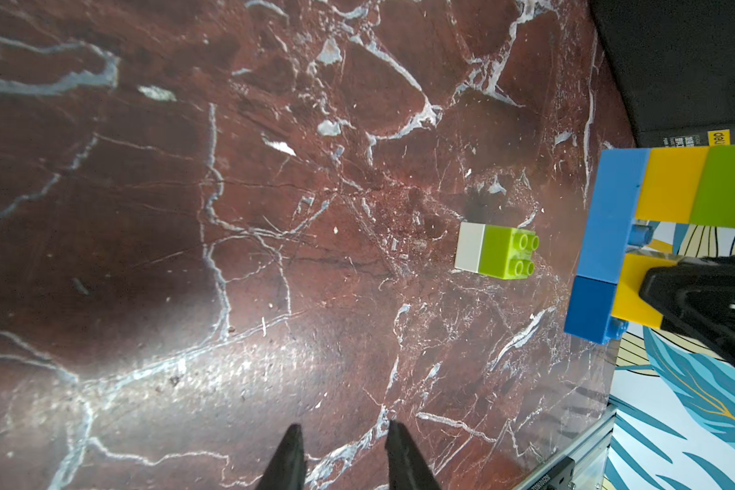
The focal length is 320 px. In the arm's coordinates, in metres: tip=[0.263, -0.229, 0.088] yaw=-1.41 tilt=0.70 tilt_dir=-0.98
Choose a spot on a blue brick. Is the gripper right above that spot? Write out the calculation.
Blue brick: pixel (623, 164)
Where the gripper would land: (254, 345)
Error right in the picture ~ 0.168 m
Error up in the picture ~ 0.079 m
Picture right, in the arm's axes = (cos(yaw), sin(yaw)) = (cos(-1.41), sin(-1.41)) = (0.160, -0.987)
Picture up, in the arm's axes = (-sin(yaw), cos(yaw)) = (0.987, 0.160)
Move = error right * picture right + error up * picture up = 0.168 * (0.160, -0.987) + 0.079 * (0.987, 0.160) = (0.105, -0.153) m
Goal = tip + move = (0.263, -0.229) + (0.105, -0.153) = (0.368, -0.382) m
Length of the move = sqrt(0.105**2 + (-0.153)**2) = 0.186 m
Lined up (within 0.02 m)? 0.186 >= 0.02, so no
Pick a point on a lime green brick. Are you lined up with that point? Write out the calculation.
Lime green brick: pixel (510, 244)
Where the gripper would land: (254, 345)
Error right in the picture ~ 0.152 m
Error up in the picture ~ 0.036 m
Picture right, in the arm's axes = (cos(yaw), sin(yaw)) = (cos(-1.41), sin(-1.41)) = (0.160, -0.987)
Picture up, in the arm's axes = (-sin(yaw), cos(yaw)) = (0.987, 0.160)
Move = error right * picture right + error up * picture up = 0.152 * (0.160, -0.987) + 0.036 * (0.987, 0.160) = (0.060, -0.144) m
Goal = tip + move = (0.263, -0.229) + (0.060, -0.144) = (0.323, -0.373) m
Length of the move = sqrt(0.060**2 + (-0.144)**2) = 0.156 m
Lined up (within 0.02 m)? 0.156 >= 0.02, so no
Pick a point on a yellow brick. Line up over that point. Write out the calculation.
Yellow brick: pixel (672, 176)
Where the gripper would land: (254, 345)
Error right in the picture ~ 0.172 m
Error up in the picture ~ 0.073 m
Picture right, in the arm's axes = (cos(yaw), sin(yaw)) = (cos(-1.41), sin(-1.41)) = (0.160, -0.987)
Picture up, in the arm's axes = (-sin(yaw), cos(yaw)) = (0.987, 0.160)
Move = error right * picture right + error up * picture up = 0.172 * (0.160, -0.987) + 0.073 * (0.987, 0.160) = (0.100, -0.158) m
Goal = tip + move = (0.263, -0.229) + (0.100, -0.158) = (0.363, -0.387) m
Length of the move = sqrt(0.100**2 + (-0.158)**2) = 0.187 m
Lined up to begin with (within 0.02 m)? 0.187 >= 0.02, so no
